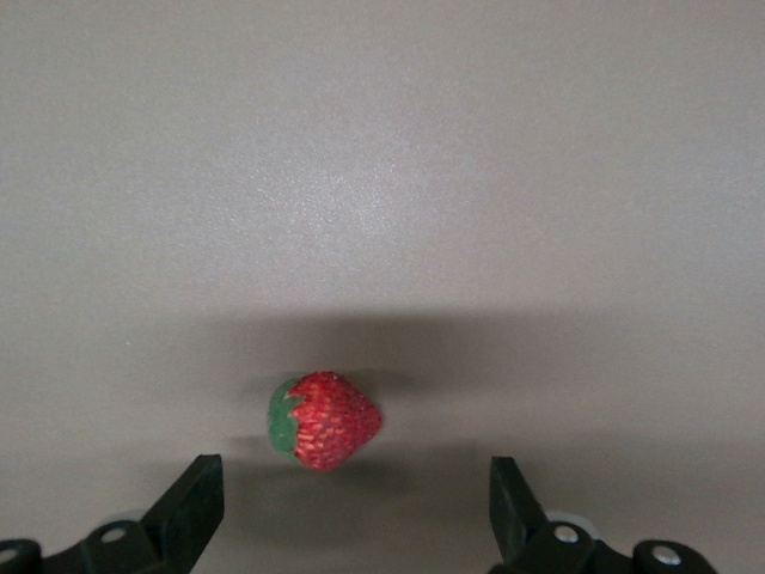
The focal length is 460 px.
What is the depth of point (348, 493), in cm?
17.3
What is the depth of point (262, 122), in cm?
16.6
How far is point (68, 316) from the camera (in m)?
0.168
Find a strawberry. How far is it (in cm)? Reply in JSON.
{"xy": [323, 417], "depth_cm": 14.6}
